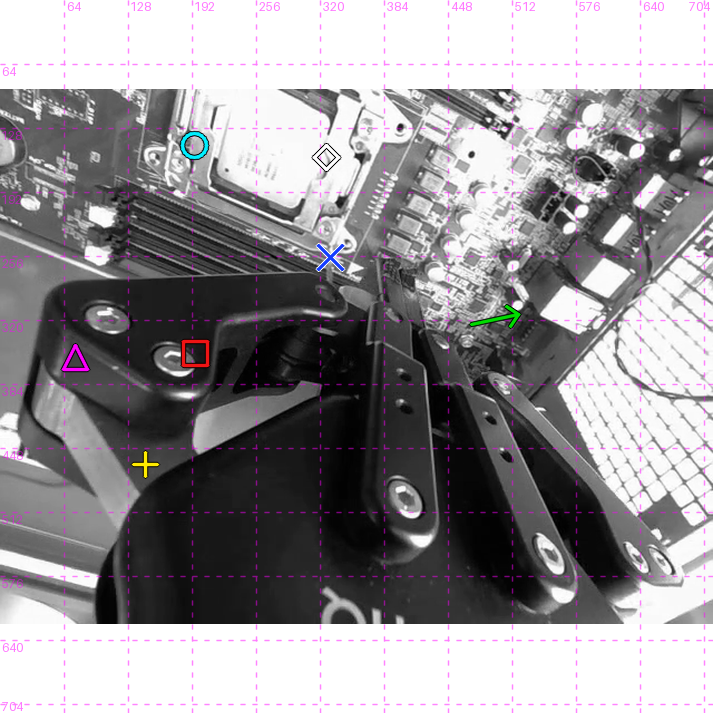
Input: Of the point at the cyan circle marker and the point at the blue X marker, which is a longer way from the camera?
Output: The point at the blue X marker.
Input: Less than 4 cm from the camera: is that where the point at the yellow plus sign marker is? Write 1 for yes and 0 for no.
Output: 0
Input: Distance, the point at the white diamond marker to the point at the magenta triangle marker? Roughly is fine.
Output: Around 15 cm.
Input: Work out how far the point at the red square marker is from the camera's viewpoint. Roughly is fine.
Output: Around 8 cm.
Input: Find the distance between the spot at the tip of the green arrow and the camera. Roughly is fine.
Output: Around 23 cm.
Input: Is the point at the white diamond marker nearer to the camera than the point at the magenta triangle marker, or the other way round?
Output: The point at the magenta triangle marker.
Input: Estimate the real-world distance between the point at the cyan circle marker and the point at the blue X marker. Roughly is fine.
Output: Around 8 cm.
